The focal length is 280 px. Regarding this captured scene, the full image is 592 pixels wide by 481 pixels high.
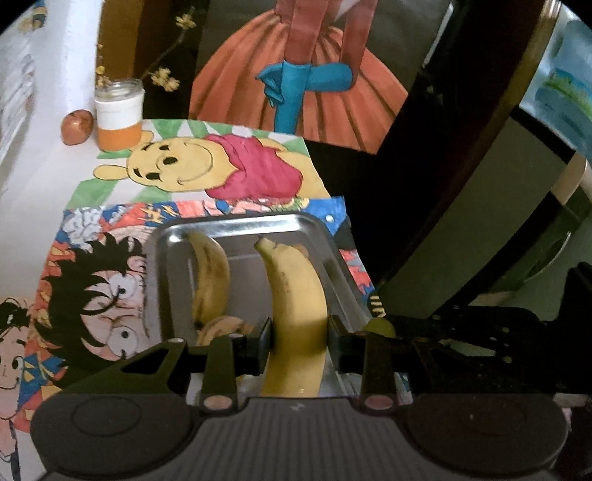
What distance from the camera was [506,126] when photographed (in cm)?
49.5

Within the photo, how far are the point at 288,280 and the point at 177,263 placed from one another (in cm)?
15.4

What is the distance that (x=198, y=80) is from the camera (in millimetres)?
548

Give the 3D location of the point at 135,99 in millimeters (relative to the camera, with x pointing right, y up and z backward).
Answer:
(-238, 230, -303)

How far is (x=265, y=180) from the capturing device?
0.396m

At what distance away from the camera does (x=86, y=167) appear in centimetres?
30.3

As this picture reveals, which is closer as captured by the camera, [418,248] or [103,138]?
[103,138]

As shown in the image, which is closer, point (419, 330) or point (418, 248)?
point (419, 330)

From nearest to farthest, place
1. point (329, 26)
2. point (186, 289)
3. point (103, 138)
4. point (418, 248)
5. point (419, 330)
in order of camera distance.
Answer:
point (419, 330), point (186, 289), point (103, 138), point (329, 26), point (418, 248)

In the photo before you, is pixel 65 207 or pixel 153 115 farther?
pixel 153 115

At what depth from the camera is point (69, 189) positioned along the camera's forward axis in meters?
0.268

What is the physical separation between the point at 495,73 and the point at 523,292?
0.671 meters

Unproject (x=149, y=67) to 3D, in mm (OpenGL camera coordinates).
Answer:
(-309, 392, -405)

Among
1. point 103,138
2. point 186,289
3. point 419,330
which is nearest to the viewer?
point 419,330

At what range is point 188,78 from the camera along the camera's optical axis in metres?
0.536

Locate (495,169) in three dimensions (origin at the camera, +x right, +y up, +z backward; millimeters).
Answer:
(511, 226, -552)

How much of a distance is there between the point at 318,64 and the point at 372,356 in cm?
71.1

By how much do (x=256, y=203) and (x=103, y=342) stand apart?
230 millimetres

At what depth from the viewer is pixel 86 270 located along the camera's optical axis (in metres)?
0.214

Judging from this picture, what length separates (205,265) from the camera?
0.771 ft

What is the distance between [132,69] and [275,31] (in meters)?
0.348

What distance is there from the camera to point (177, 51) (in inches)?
18.53

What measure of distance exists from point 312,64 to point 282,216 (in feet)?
1.653
